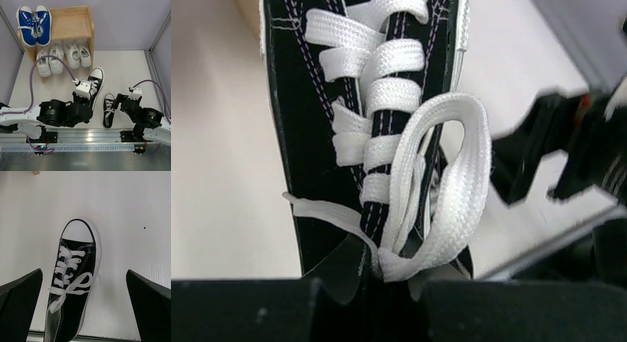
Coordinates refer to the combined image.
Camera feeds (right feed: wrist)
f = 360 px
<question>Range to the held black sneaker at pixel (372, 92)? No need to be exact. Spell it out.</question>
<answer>Twelve centimetres.</answer>
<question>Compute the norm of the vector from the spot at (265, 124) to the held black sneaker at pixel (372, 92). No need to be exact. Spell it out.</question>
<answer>Forty-two centimetres.</answer>
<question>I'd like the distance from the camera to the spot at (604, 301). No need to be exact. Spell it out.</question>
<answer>Three centimetres.</answer>
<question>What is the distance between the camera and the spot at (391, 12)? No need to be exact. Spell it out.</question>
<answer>Twelve centimetres.</answer>
